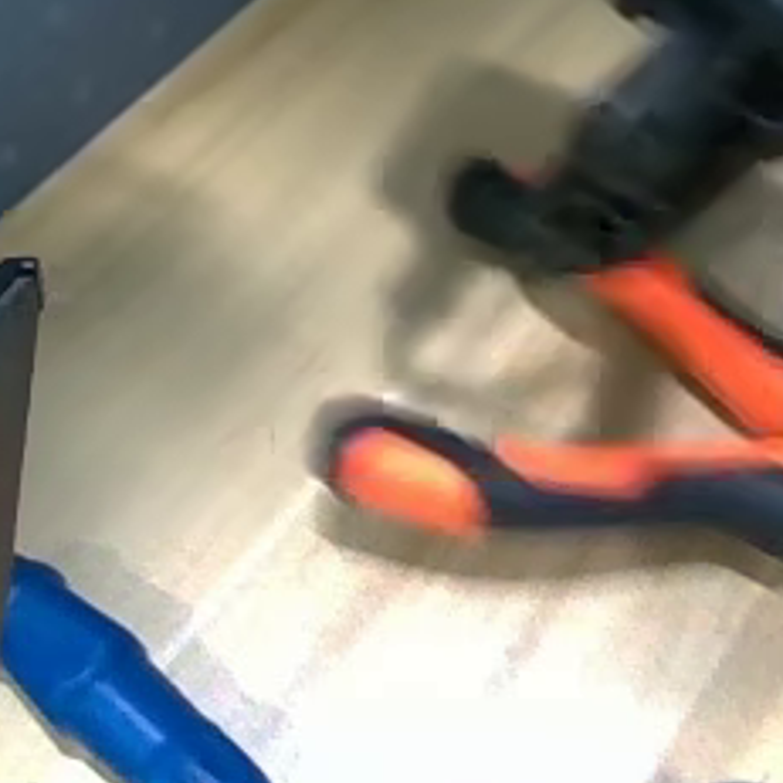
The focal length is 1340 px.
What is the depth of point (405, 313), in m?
0.31
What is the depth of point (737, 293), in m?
0.32
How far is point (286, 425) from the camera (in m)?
0.29
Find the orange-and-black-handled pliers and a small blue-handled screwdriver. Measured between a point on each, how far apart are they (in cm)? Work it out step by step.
Orange-and-black-handled pliers: at (388, 459), depth ≈ 26.4 cm
Small blue-handled screwdriver: at (69, 655), depth ≈ 24.0 cm
Gap across the image ≈ 6.6 cm
Depth gap = 26.4 - 24.0 = 2.4 cm
Total distance = √(gap across the image² + depth gap²) = √(6.6² + 2.4²) = 7.0 cm
